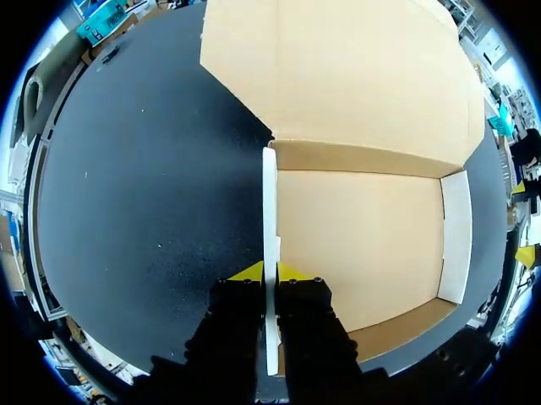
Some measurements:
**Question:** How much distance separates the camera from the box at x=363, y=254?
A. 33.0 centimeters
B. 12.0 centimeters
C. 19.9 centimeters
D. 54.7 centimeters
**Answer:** B

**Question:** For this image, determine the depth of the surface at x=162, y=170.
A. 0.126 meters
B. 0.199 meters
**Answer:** A

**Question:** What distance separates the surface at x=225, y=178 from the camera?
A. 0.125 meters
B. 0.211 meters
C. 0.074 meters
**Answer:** A

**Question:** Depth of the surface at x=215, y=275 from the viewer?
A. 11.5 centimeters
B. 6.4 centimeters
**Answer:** A

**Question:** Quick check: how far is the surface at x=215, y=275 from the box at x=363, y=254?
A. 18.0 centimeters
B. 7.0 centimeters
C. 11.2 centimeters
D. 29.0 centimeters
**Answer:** C

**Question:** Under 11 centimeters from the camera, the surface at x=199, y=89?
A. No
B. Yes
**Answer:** A

